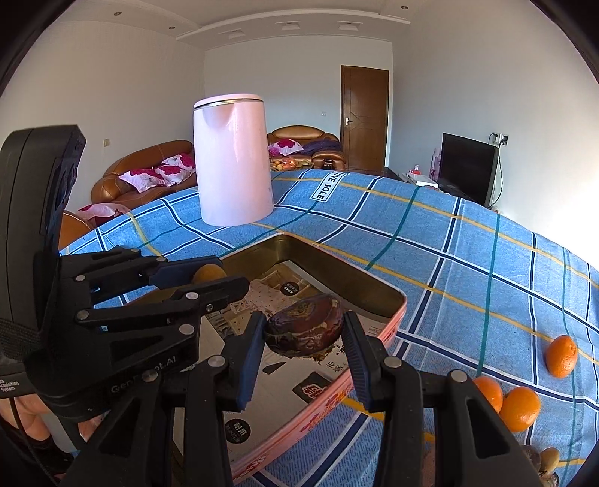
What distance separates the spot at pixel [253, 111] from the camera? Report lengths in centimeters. 29.7
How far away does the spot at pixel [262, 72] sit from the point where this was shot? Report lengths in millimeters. 3101
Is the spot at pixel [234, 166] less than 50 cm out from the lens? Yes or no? Yes
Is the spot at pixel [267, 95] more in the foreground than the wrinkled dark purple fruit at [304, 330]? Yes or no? No
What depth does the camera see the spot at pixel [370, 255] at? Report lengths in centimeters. 28.7
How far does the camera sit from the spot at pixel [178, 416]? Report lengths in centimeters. 11.3
